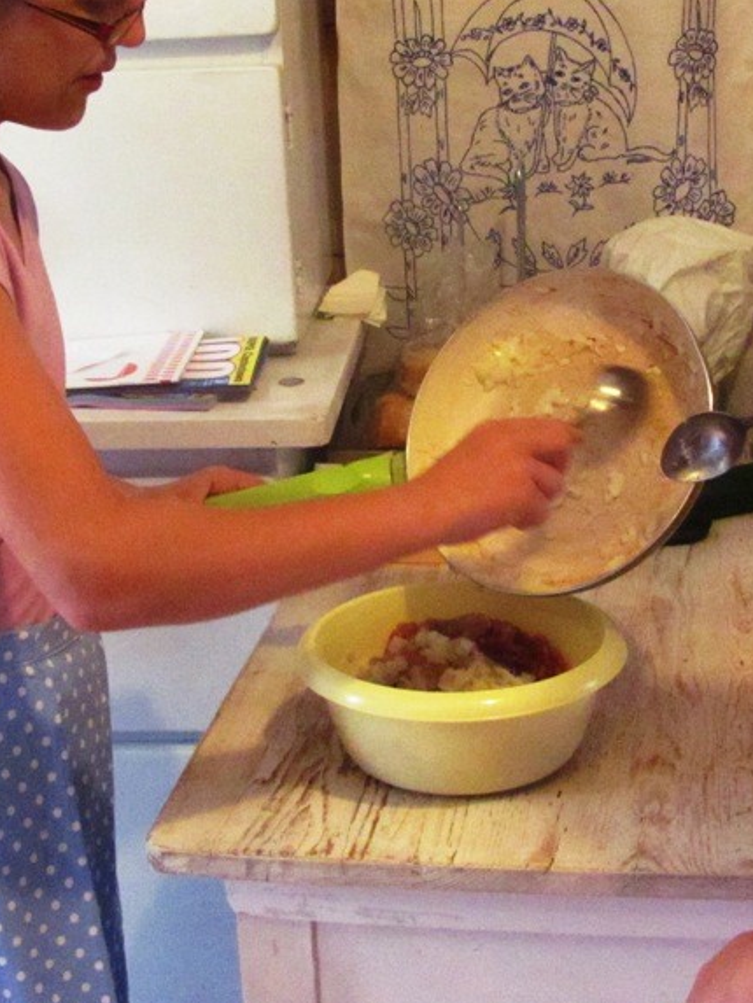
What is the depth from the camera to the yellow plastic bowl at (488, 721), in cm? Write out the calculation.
Edges: (300, 662), (626, 662)
Actual size across the line of sight ≈ 19.0 cm
Size in the image = 626 - 300 = 326 px
Focal length ≈ 1660 px
Depth = focal length × actual size / size in the image = 1660 × 19.0 / 326 = 96.7 cm
